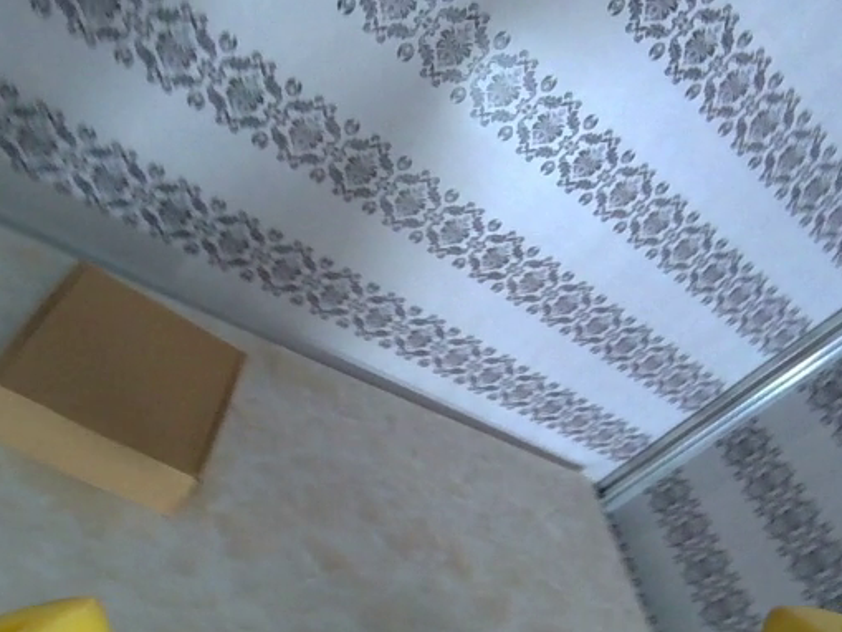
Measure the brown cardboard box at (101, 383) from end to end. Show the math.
Physical size: about 14.8 cm
Endpoints: (14, 340), (213, 439)
Size in pixels = sqrt((213 - 14)^2 + (439 - 340)^2) = 222 px
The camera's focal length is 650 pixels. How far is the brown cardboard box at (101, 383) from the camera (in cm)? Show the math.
Depth = focal length * physical size / size in pixels = 650 * 14.8 / 222 = 43.3 cm
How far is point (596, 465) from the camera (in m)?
1.02
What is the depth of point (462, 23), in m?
0.53
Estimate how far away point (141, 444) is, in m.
0.45
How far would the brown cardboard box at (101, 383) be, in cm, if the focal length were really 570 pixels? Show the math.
Depth = focal length * physical size / size in pixels = 570 * 14.8 / 222 = 38.0 cm
